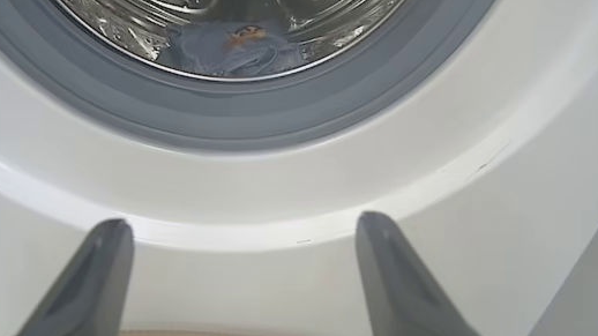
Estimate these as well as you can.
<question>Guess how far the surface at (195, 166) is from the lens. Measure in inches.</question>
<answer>Looks like 14.9 inches.</answer>
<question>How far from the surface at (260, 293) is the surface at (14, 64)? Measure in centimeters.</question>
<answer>I'd say 24.1 centimeters.</answer>
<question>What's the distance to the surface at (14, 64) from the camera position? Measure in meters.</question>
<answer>Approximately 0.314 meters.</answer>
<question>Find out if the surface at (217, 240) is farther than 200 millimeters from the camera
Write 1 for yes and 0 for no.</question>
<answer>1</answer>
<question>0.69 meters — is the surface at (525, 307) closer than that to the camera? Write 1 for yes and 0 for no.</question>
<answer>1</answer>
